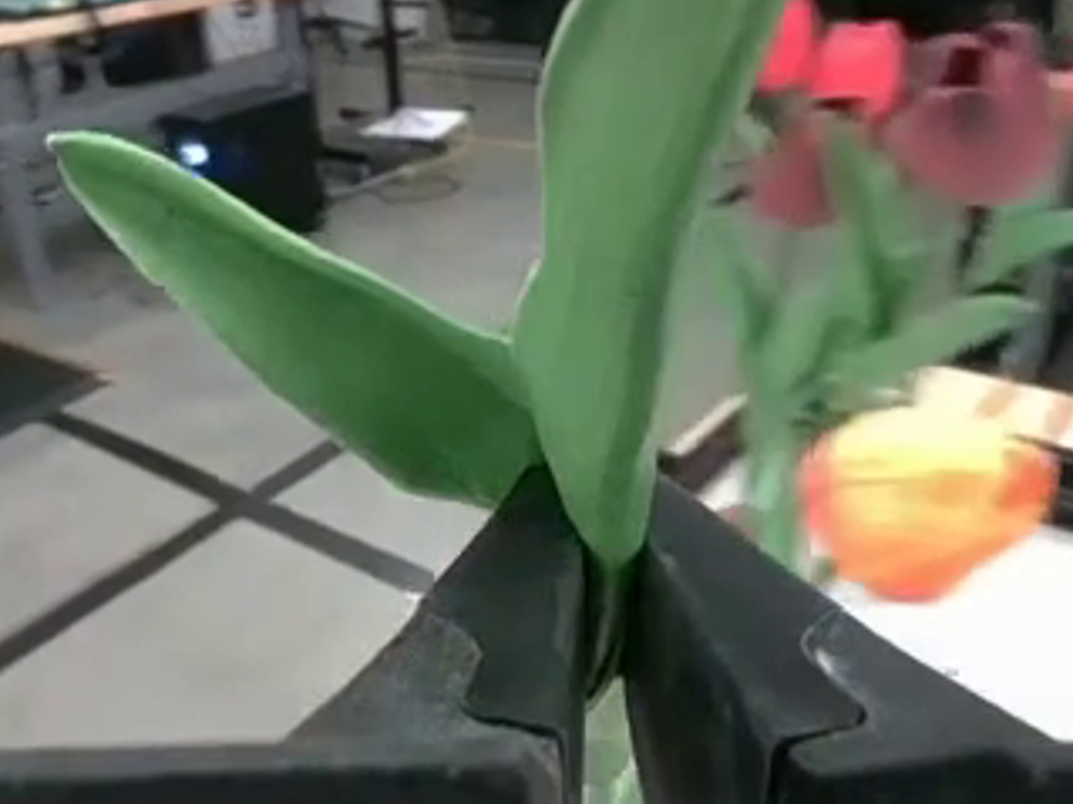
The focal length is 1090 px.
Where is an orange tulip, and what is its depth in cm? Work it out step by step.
Location: (926, 482)
Edge pixels: (872, 414), (977, 563)
Apparent span = √((977 - 872)² + (563 - 414)²) = 182 px
True span ≈ 3.4 cm
Distance = focal length × true span / apparent span = 1090 × 3.4 / 182 = 20.4 cm
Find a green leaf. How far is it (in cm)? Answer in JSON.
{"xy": [671, 18], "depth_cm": 8.5}
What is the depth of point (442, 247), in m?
3.650
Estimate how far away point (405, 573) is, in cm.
206.4
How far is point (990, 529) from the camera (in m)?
0.210
